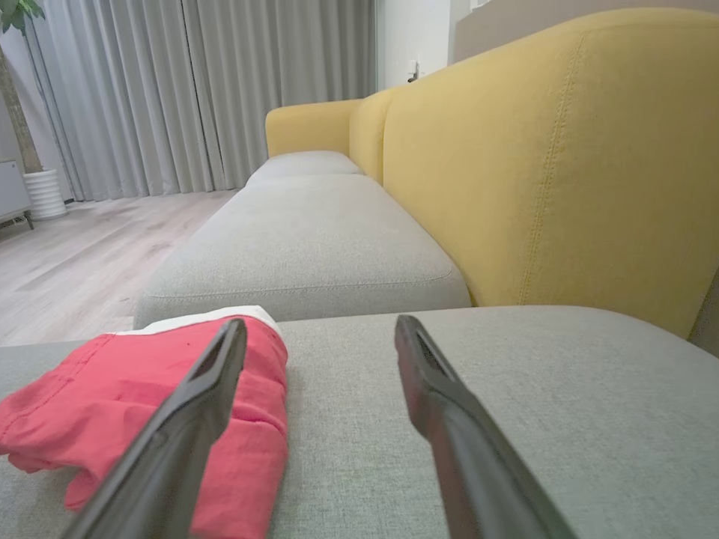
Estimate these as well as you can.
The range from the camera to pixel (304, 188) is 119.3 centimetres.
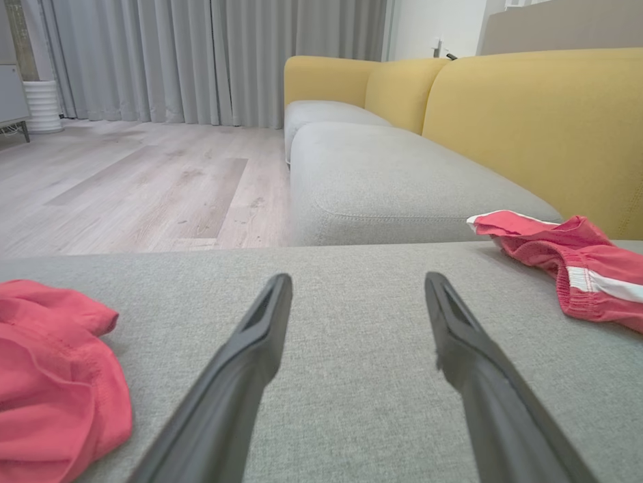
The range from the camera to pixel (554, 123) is 75.5 centimetres.
